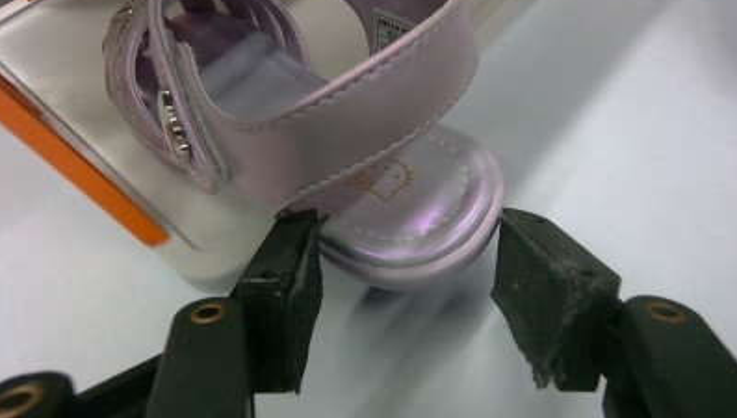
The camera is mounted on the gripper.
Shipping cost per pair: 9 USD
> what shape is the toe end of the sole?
rounded
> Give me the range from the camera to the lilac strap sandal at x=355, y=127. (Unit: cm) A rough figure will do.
Its depth is about 7 centimeters.
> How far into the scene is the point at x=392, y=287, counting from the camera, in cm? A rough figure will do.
Close to 9 centimeters.
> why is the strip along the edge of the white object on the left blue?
it's orange, not blue
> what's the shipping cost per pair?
9 USD
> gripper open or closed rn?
The gripper is open, with a clear gap between its two jaws.
